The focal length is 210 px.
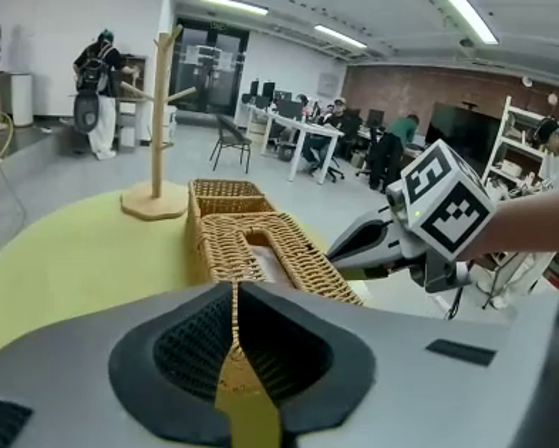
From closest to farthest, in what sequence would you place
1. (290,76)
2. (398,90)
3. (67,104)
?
(67,104), (398,90), (290,76)

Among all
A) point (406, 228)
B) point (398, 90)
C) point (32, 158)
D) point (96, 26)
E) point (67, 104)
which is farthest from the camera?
point (398, 90)

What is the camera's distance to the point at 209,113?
4.52 m

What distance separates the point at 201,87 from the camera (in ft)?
13.42

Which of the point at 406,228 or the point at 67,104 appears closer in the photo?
the point at 406,228

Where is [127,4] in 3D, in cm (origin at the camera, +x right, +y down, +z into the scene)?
(-180.8, -271.6, 134.6)

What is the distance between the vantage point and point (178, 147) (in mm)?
2849

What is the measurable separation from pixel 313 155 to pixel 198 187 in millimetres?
3143

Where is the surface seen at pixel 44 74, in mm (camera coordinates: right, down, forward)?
(-3070, -1855, 1307)

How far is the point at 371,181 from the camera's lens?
11.199ft

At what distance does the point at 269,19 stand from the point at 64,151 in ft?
14.14

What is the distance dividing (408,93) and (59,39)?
20.584 feet

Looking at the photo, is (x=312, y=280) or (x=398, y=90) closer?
(x=312, y=280)

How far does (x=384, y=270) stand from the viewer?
0.24m

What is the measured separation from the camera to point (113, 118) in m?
1.77

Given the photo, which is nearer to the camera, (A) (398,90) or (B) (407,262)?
(B) (407,262)

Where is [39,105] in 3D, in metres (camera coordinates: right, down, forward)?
(-3.286, -1.479, 1.493)

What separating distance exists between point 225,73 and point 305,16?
2246mm

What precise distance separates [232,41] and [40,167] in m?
4.68

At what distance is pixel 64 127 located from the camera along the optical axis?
163.4 cm

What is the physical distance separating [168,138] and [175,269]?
336.8 cm

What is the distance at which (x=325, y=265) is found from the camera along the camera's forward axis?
25.7cm

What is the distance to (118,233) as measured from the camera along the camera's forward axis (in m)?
0.32
